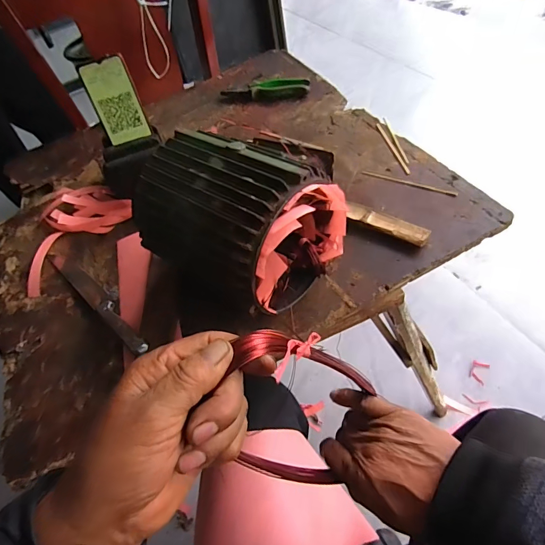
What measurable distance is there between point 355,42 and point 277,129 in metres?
2.044

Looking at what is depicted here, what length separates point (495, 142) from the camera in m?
1.739

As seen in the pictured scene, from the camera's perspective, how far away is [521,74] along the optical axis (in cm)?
205.4

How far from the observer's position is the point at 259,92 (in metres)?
0.833

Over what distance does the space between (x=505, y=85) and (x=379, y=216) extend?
1962mm

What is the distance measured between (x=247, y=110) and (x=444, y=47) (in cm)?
208.9

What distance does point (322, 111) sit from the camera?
0.784 metres

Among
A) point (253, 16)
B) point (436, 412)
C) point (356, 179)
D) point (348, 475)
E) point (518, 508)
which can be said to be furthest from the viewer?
point (253, 16)

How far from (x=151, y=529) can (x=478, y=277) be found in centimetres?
120.9

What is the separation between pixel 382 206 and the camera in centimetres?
59.7

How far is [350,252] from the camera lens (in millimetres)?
554

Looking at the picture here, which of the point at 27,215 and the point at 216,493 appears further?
the point at 27,215

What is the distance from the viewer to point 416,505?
0.985 ft

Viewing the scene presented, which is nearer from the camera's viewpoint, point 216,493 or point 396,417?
point 396,417

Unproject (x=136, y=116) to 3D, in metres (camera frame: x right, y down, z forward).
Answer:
(-0.241, -0.277, 0.694)

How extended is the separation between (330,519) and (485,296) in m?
0.884

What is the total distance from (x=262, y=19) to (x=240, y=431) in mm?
1454

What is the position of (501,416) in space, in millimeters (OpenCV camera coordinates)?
(342, 216, 583)

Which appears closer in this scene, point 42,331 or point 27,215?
point 42,331

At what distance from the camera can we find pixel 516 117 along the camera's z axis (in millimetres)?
1868

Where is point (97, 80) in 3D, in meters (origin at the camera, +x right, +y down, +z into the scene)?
(-0.294, -0.322, 0.655)

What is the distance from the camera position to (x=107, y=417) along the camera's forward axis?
0.232 metres

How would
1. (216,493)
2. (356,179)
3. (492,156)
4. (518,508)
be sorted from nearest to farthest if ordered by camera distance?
(518,508), (216,493), (356,179), (492,156)
